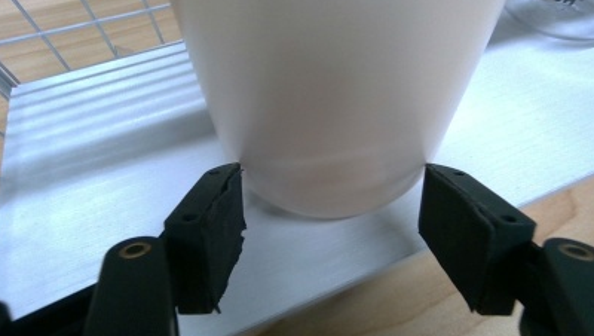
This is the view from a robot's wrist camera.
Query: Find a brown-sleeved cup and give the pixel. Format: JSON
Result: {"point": null}
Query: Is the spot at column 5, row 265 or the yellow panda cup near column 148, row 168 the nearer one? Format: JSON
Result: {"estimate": null}
Query: Which of the spot at column 3, row 220 or the white cup near column 334, row 94 is the shorter distance from the camera? Format: JSON
Result: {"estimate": "white cup near column 334, row 94"}
Query: depth of the spot at column 284, row 260
Use inches. A rough figure will do. Format: JSON
Result: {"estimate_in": 4}
